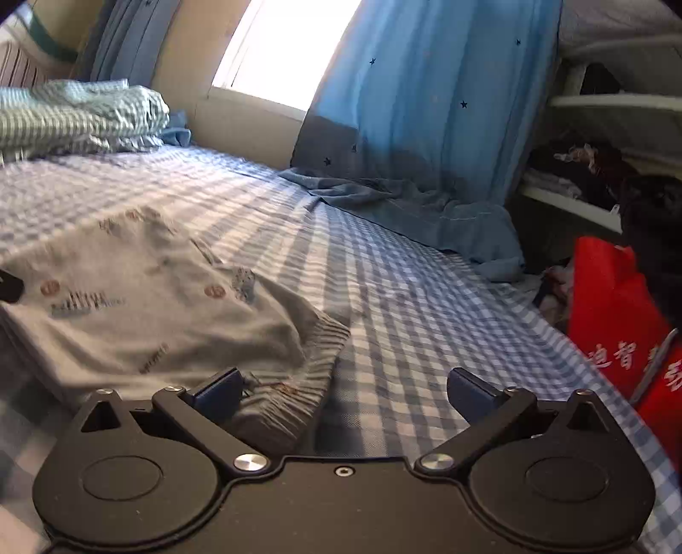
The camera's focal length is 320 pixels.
### distance camera the spot at (536, 332)
Tell me briefly.
Looks like 56.5 centimeters.

### What distance separates the spot at (519, 311) from the camera? Tell me briefly.
Roughly 65.7 centimeters from the viewpoint.

### Distance of the spot at (503, 362) from the lens? Tell me briefly.
Maybe 40.3 centimeters.

